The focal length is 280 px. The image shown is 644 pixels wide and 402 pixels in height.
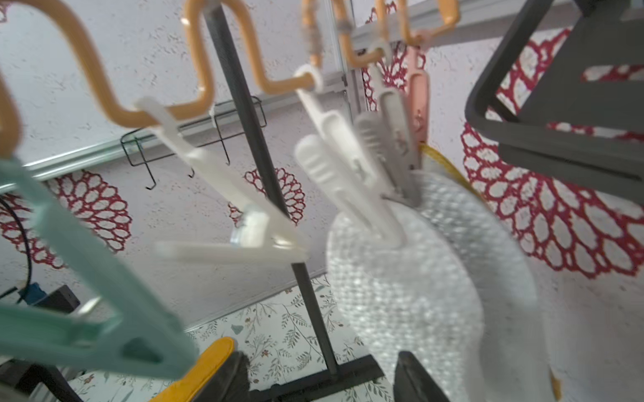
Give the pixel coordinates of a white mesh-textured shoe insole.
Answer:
[400,294]

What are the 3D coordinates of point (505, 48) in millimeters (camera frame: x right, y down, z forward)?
(104, -80, 162)

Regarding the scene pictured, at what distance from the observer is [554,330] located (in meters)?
0.314

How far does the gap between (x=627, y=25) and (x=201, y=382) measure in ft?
2.008

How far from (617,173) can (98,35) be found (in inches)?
25.19

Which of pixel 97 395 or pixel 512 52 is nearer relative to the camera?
pixel 512 52

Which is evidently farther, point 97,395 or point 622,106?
point 97,395

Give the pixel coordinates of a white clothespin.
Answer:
[339, 181]

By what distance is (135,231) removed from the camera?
574 millimetres

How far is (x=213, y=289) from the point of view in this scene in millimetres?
664

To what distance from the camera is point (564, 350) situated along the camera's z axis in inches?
12.17

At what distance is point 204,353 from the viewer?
518mm

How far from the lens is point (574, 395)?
31.2 cm

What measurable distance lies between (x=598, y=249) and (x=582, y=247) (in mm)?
13

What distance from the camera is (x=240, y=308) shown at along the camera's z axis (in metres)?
0.653

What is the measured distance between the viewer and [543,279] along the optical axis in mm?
307

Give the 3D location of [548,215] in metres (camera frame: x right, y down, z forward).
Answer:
(0.227, 0.014, 0.280)

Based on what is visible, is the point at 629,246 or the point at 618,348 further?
the point at 618,348

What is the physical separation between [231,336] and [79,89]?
19.24 inches
